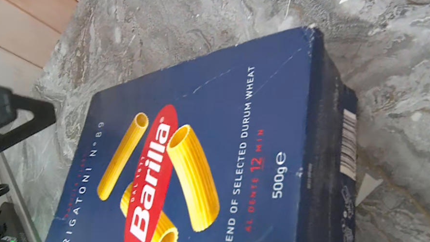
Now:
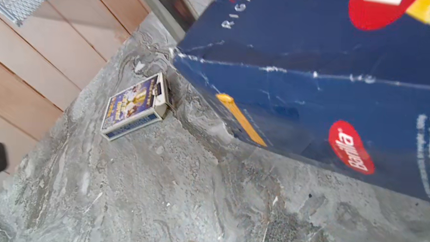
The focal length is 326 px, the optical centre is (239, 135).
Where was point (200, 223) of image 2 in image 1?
[229, 15]
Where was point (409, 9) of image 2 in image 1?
moved
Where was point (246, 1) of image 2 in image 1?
moved
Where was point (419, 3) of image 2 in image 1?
moved
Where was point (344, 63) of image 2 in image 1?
moved
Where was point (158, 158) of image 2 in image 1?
out of view
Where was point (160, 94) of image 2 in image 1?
out of view
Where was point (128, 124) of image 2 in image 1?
out of view
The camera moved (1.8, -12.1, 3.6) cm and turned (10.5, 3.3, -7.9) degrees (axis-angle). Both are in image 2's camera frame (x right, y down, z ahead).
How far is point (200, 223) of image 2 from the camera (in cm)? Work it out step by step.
Same point in image 1: (229, 15)
Lens distortion: small, but non-square pixels can throw off triangulation
Estimated depth: about 28.1 cm
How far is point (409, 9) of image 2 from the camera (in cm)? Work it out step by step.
Same point in image 1: it moved, so can't triangulate
Estimated depth: about 11.4 cm
